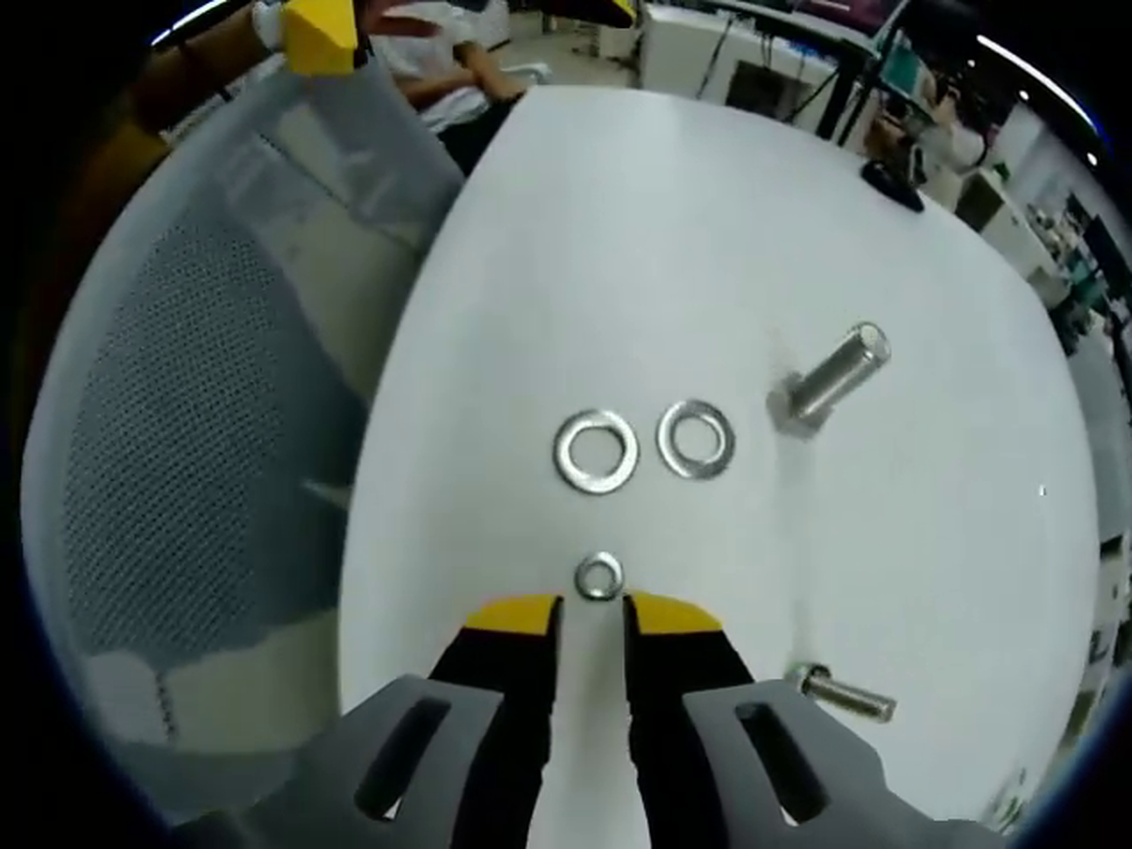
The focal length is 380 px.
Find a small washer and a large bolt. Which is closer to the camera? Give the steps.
Small washer: at (604, 561), depth ≈ 14.0 cm
Large bolt: at (816, 681), depth ≈ 11.1 cm
Compare the depths: 11.1 < 14.0
Closer to the camera: large bolt
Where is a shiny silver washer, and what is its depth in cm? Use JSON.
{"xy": [701, 469], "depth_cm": 15.3}
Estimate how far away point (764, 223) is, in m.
0.216
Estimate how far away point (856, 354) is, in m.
0.108
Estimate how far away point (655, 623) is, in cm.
8.4
